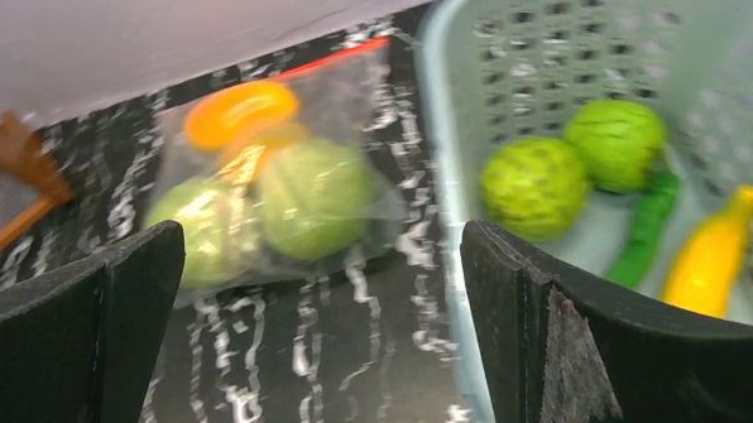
Input: If x were measured leftward from the right edge, which of the yellow banana at (706, 267) and the image centre would have the higher x, the centre or the object?
A) the centre B) the object
Output: A) the centre
Input: If a grasp were aimed at the exact centre of this view, on which side of the basket at (642, 18) would the gripper close, right or left?
A) right B) left
Output: B) left
